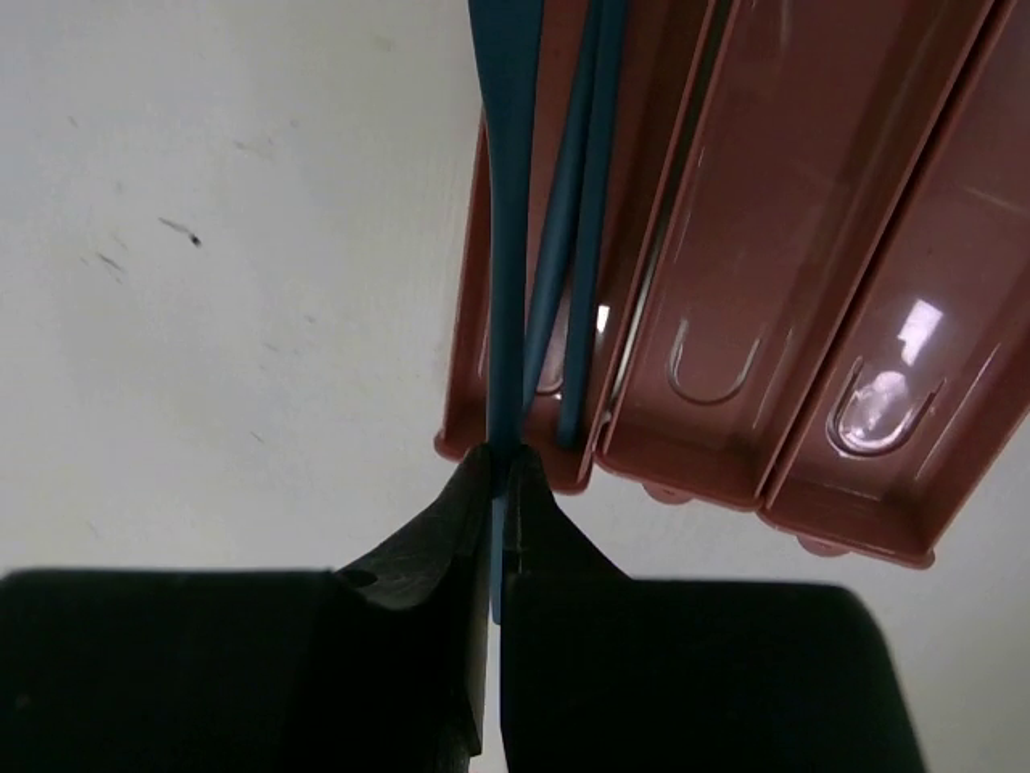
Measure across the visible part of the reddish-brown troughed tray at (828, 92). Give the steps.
True span ≈ 5.2 cm
Opposite edges: (681, 182), (865, 267)
Span in pixels = √((865 - 681)² + (267 - 182)²) = 203 px
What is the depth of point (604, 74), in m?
0.148
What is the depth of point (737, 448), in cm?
19.4
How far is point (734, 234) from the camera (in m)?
0.166
